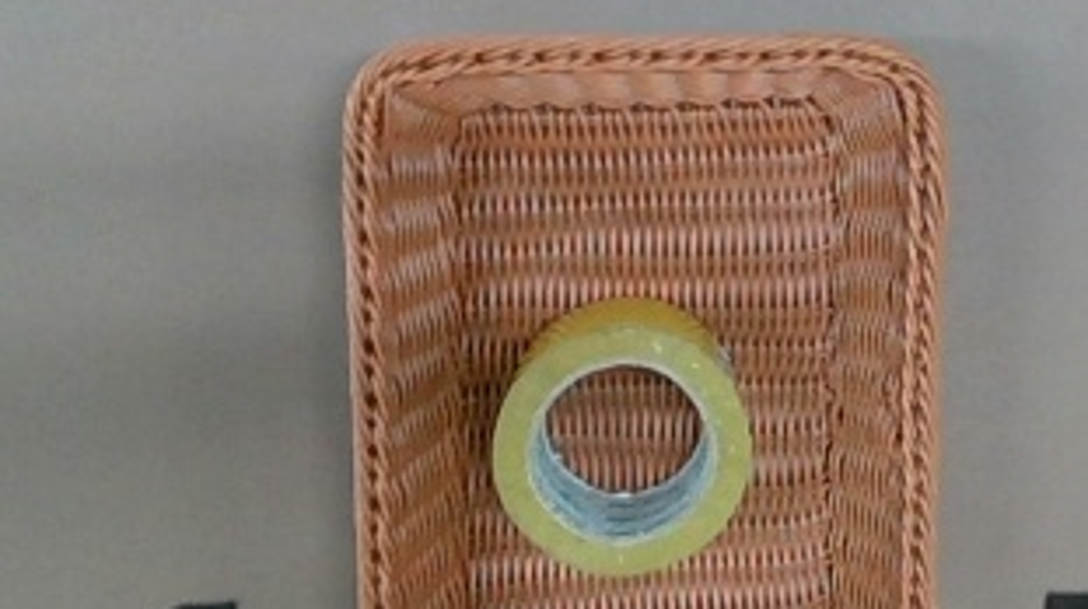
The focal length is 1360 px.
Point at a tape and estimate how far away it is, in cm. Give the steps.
Location: (613, 533)
Edges: (622, 299), (622, 575)
Apparent size = 575 − 299 = 276 px
True size ≈ 11.9 cm
Depth = focal length × true size / apparent size = 1360 × 11.9 / 276 = 58.6 cm
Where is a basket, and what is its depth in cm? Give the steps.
Location: (753, 183)
Edges: (358, 430), (932, 430)
Apparent size = 932 − 358 = 574 px
True size ≈ 24.2 cm
Depth = focal length × true size / apparent size = 1360 × 24.2 / 574 = 57.3 cm
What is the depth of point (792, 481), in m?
0.63
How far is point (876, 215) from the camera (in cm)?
58.6
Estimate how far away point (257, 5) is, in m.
0.59
